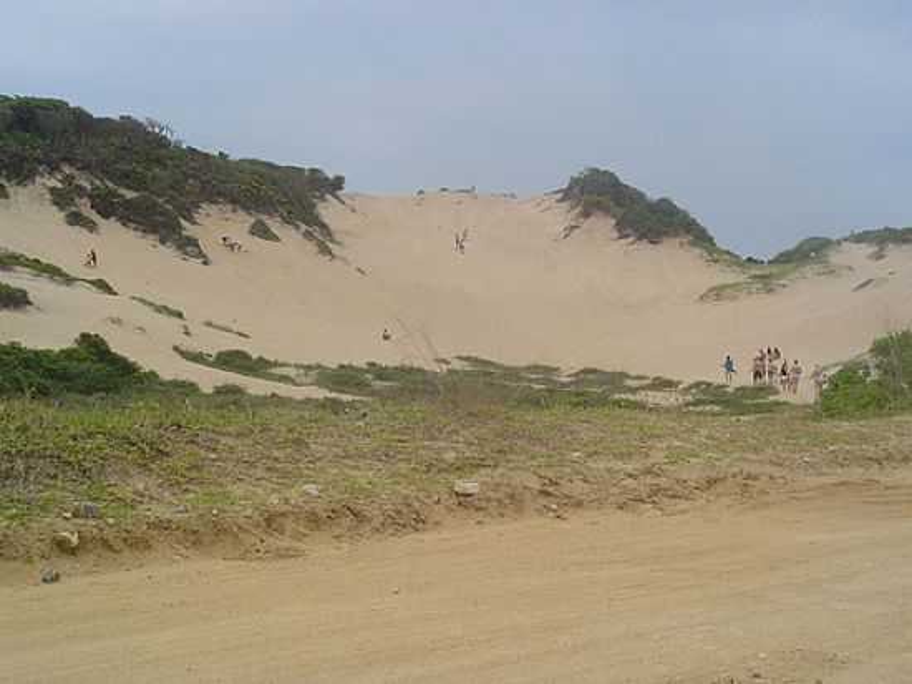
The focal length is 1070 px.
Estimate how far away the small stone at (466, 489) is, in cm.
930.5
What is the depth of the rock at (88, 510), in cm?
742.6
